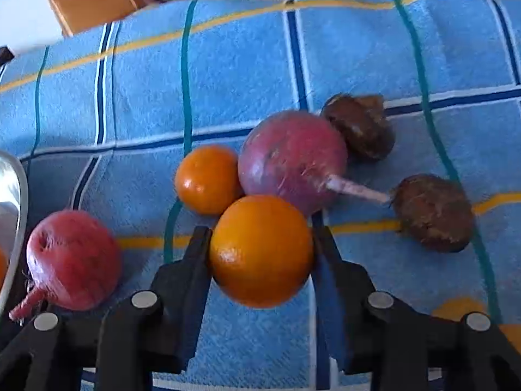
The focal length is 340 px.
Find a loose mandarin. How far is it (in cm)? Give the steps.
Pixel: (207, 179)
Edges: (201, 146), (213, 216)
Size in pixels = √((213 - 201)² + (216 - 146)²) = 71 px
Real size ≈ 3.7 cm
Distance = focal length × real size / size in pixels = 340 × 3.7 / 71 = 17.7 cm
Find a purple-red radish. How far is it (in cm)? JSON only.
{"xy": [291, 162], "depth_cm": 14.2}
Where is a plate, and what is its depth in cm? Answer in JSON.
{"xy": [5, 188], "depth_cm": 21.9}
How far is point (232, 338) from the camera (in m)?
0.13
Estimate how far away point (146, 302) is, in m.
0.07
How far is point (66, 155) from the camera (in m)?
0.24
